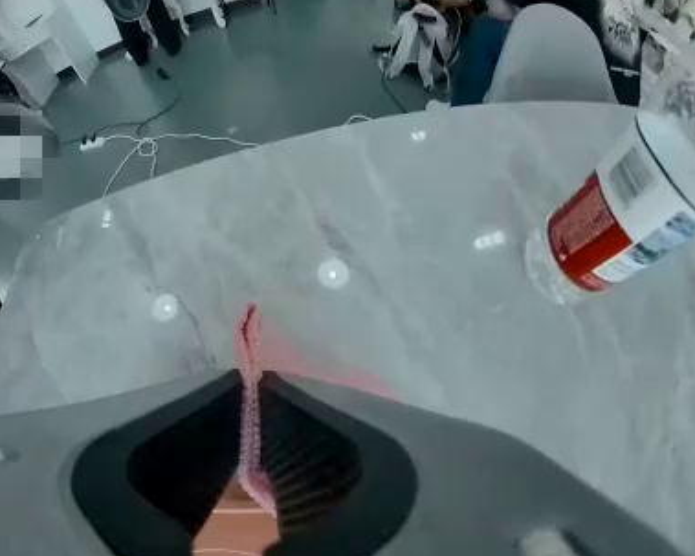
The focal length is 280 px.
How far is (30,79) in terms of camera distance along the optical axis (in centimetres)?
104.4

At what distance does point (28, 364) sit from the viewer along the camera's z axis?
0.468 ft

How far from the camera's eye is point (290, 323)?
18.6cm

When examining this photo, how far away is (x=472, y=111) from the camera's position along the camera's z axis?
0.902ft

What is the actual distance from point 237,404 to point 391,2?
310.1cm

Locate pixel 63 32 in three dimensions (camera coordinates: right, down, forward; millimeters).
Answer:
(-2350, -2193, 992)

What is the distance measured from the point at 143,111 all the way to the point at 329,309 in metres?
2.000

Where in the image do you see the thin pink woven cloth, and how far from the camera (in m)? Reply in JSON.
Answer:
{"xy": [248, 404], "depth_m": 0.100}

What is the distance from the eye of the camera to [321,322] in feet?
0.619

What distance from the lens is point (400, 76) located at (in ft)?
4.764

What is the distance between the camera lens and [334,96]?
4.470 ft

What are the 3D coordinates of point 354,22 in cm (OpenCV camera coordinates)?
(20.6, -195.7, 170.8)

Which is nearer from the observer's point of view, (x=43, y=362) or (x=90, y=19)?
(x=43, y=362)

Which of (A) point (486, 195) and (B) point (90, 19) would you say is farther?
(B) point (90, 19)

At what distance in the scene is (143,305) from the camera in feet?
0.584

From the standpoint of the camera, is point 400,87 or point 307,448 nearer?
point 307,448

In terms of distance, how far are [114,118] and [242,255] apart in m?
2.082

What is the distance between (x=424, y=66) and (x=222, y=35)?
169.3cm

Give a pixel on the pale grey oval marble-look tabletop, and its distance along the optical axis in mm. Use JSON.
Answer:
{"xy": [446, 230], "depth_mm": 220}
